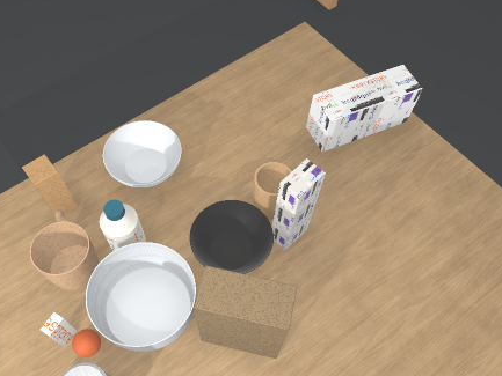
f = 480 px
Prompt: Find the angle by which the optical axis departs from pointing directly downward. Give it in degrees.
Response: ~31 deg.

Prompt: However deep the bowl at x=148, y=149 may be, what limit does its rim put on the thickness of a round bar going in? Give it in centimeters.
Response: ~13.7 centimeters.

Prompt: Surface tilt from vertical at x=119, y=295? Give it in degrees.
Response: ~90 deg.

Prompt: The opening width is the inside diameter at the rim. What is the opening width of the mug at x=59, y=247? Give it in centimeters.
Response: ~8.6 centimeters.

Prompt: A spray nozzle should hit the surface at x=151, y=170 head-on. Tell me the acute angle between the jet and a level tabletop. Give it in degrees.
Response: ~90 deg.

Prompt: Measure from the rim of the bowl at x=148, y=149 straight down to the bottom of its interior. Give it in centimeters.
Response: ~4.3 centimeters.

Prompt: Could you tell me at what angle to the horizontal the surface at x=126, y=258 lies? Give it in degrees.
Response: ~82 deg.

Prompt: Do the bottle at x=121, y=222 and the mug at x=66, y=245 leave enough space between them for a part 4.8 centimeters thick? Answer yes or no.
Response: No.

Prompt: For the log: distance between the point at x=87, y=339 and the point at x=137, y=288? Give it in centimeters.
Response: ~11.7 centimeters.

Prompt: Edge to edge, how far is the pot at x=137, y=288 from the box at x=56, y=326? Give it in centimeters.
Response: ~3.6 centimeters.

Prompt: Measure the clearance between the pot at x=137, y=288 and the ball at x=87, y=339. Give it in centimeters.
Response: ~1.0 centimeters.

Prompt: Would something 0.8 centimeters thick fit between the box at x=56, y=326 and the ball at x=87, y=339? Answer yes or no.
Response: Yes.

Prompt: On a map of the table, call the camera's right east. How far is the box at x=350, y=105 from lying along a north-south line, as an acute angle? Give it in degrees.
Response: ~62 deg.

